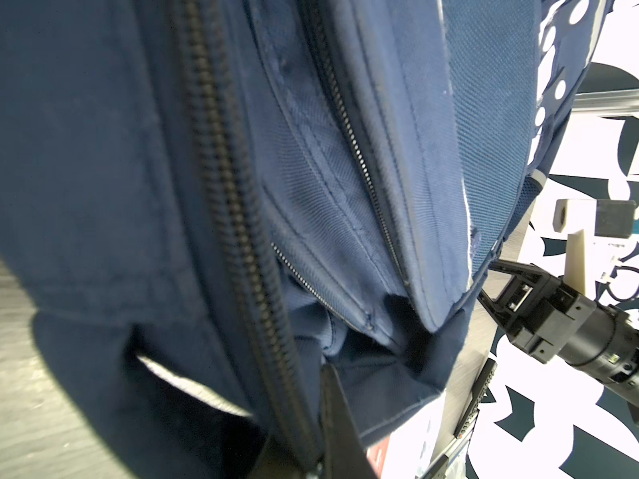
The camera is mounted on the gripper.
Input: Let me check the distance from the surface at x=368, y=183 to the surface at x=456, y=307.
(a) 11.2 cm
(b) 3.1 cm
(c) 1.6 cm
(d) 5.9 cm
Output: a
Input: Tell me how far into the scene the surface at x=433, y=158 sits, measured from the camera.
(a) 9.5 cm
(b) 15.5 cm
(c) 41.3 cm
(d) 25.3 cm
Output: a
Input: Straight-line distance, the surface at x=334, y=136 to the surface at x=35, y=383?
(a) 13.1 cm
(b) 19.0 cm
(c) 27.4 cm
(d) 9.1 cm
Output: a
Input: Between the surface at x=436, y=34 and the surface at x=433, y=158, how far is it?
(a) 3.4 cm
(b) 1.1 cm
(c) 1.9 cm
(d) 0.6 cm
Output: a
